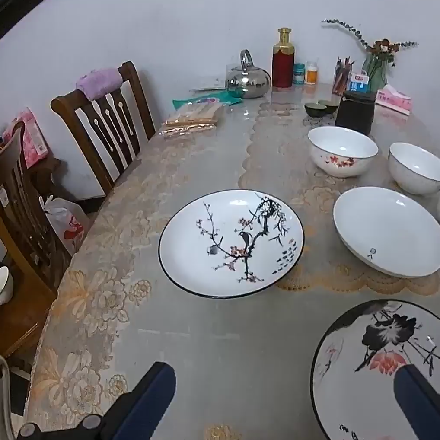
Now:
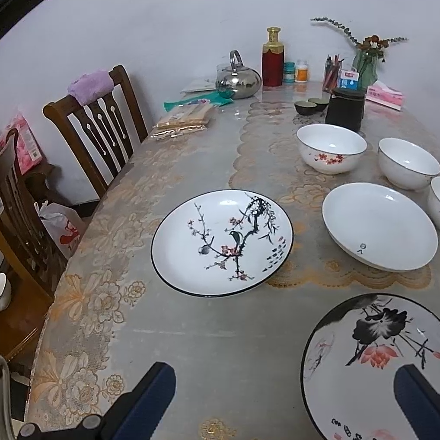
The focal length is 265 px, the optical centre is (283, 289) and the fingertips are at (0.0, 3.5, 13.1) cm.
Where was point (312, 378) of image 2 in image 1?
[321, 383]
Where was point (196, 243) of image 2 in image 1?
[204, 242]
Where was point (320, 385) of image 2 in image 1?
[328, 391]
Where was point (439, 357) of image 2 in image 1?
out of view
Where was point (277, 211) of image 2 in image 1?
[288, 212]
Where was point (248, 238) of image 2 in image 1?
[257, 240]
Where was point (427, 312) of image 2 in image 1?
[436, 319]
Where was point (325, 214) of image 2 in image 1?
[336, 218]
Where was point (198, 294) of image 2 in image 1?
[205, 294]
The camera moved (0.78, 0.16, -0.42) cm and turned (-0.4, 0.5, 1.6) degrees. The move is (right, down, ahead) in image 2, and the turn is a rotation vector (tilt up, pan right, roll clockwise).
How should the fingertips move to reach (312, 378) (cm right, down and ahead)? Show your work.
Same point in image 1: (321, 383)
Lens distortion: small
With the camera's turn undone = (321, 383) rotated by (0.4, -0.5, -1.6) degrees = (321, 380)
Shift in x = 321 - 312 = 9 px, too small to triangulate
Depth by eye: about 23.6 cm
Right of the camera: about 2.7 cm
Down from the camera: about 8.3 cm
From the fingertips = (right, down, depth) - fingertips = (2.7, 8.3, 23.6) - (0.0, 3.5, 13.1) = (2.7, 4.8, 10.5) cm
Between the fingers? no
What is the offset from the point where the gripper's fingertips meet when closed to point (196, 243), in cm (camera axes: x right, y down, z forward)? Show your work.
Same point in image 1: (204, 242)
Lens distortion: small
With the camera's turn undone = (204, 242) rotated by (0.4, -0.5, -1.6) degrees = (200, 242)
Shift in x = 200 - 196 = 4 px, too small to triangulate
Depth by eye: about 33.2 cm
Right of the camera: about -11.5 cm
Down from the camera: about -6.1 cm
From the fingertips = (right, down, depth) - fingertips = (-11.5, -6.1, 33.2) - (0.0, 3.5, 13.1) = (-11.5, -9.6, 20.1) cm
Between the fingers? no
